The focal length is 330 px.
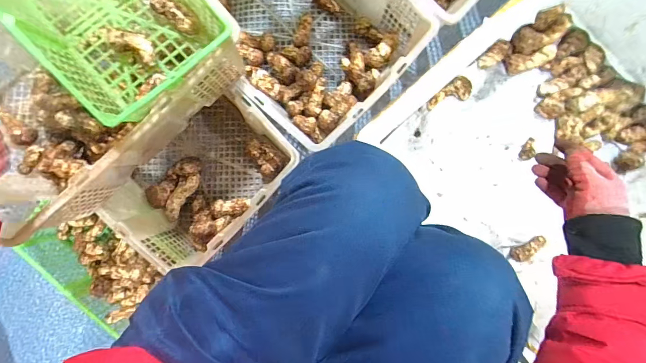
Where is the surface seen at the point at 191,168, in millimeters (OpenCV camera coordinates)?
(-294, -29, 736)

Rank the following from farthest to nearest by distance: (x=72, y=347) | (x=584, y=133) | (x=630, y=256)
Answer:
(x=72, y=347), (x=584, y=133), (x=630, y=256)

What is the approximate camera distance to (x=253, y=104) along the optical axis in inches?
25.08

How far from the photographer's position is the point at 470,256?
0.334 metres

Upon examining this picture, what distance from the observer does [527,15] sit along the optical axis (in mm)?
668

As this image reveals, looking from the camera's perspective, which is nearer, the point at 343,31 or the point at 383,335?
the point at 383,335

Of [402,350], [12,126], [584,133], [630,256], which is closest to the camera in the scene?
[402,350]

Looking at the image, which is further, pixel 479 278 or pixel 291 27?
pixel 291 27

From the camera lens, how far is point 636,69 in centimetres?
65.6

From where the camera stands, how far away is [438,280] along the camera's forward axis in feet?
1.059

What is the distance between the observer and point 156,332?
343 millimetres

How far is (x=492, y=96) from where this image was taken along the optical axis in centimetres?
70.3

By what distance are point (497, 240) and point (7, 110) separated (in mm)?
1008

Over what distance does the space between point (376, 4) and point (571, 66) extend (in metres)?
0.410

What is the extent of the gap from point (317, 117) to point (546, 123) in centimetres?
47.1

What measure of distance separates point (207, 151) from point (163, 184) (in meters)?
0.126

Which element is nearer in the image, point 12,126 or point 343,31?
point 12,126

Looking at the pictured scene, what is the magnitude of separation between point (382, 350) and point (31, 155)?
68.4cm

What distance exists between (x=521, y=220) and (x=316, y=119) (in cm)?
47.3

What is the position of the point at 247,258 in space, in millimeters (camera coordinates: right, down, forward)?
(-76, 78, 333)

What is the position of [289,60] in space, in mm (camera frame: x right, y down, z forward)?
(-79, -278, 766)

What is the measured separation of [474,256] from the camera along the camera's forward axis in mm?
334

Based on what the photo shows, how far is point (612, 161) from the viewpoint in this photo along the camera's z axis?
0.681 meters
